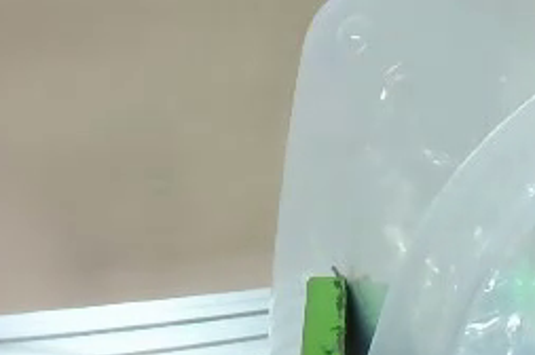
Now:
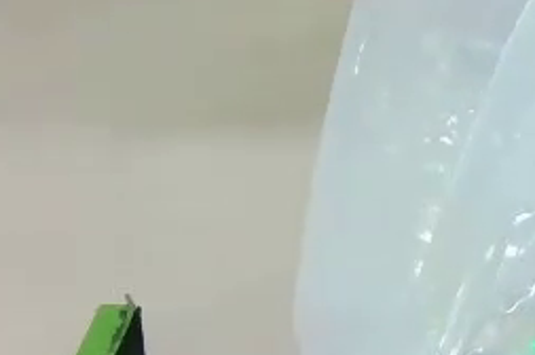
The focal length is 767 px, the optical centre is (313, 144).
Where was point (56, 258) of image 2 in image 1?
[12, 1]
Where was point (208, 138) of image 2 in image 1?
out of view
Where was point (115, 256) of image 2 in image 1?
[87, 8]
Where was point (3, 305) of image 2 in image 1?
out of view
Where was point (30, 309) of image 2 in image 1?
out of view
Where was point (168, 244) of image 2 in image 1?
out of view
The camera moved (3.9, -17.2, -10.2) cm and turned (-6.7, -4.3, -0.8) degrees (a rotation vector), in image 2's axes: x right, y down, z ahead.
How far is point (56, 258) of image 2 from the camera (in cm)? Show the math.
Same point in image 1: (12, 1)
Lens distortion: too large to triangulate
Depth ~ 42.8 cm
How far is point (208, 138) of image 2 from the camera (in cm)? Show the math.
Same point in image 1: out of view, so can't triangulate
Depth ~ 42.0 cm
